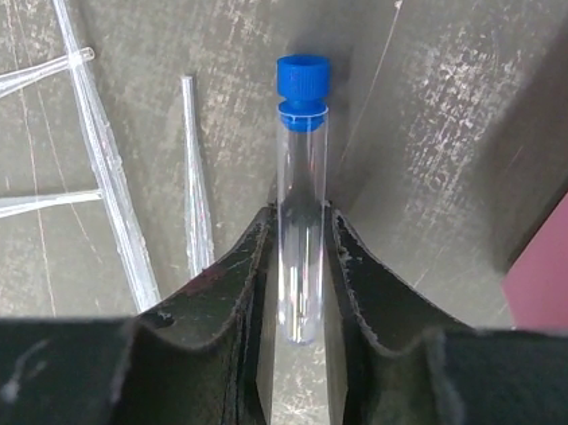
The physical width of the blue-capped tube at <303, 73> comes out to 1.2 cm.
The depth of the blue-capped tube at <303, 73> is 12.3 cm.
